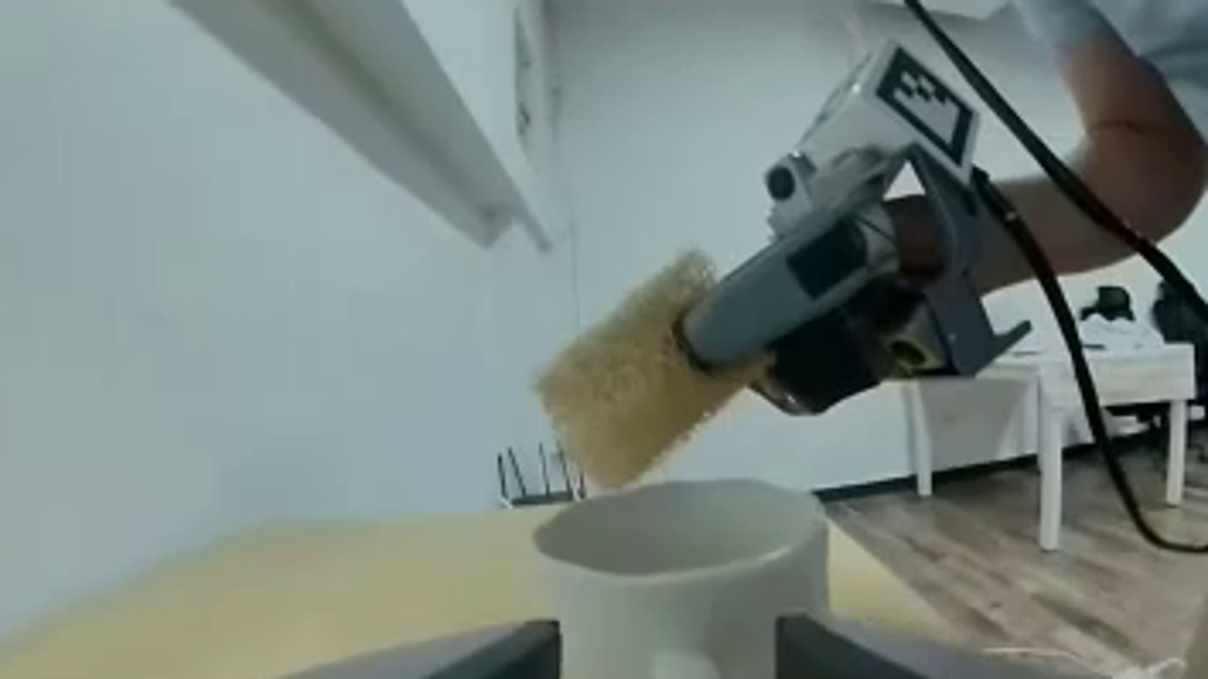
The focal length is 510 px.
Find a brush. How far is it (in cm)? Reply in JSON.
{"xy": [622, 394], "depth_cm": 17.5}
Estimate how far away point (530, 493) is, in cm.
182.1
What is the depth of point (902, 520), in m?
1.978
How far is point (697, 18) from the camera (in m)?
2.430
